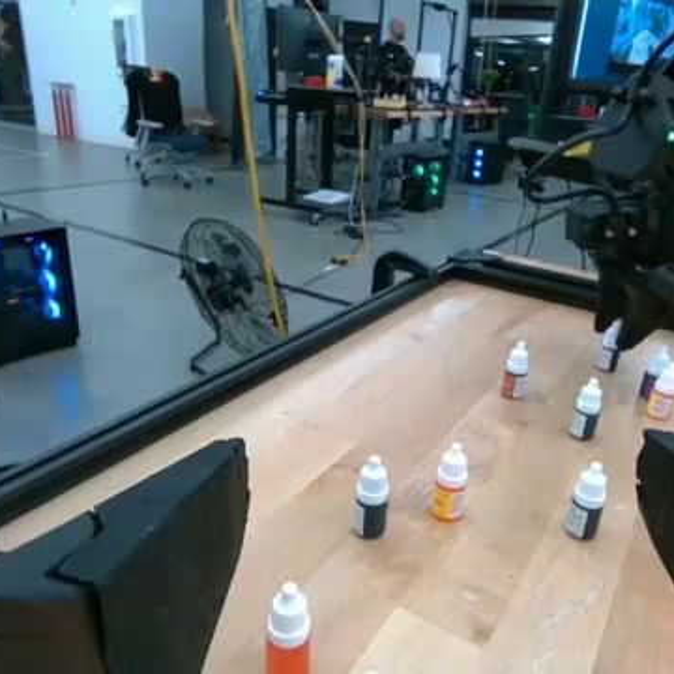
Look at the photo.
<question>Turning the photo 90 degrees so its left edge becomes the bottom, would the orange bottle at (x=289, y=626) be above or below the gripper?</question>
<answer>Below</answer>
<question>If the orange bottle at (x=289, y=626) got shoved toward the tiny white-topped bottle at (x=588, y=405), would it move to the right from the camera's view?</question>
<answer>Yes</answer>
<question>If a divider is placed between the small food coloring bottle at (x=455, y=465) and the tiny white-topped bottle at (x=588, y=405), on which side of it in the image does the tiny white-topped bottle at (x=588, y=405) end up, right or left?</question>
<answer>Right</answer>
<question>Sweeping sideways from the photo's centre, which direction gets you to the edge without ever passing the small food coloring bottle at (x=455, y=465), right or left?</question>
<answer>Left</answer>
